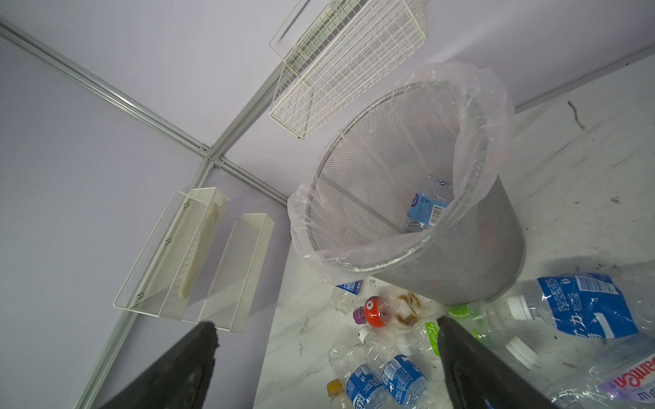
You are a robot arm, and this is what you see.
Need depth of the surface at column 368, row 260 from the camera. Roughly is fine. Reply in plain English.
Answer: 10 in from the camera.
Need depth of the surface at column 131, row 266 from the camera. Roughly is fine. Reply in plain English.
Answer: 24 in from the camera.
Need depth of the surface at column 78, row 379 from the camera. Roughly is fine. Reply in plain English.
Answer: 20 in from the camera.
